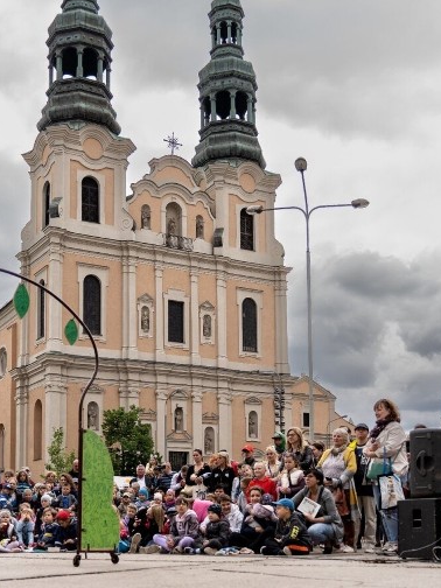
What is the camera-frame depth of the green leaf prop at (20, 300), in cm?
1045.3
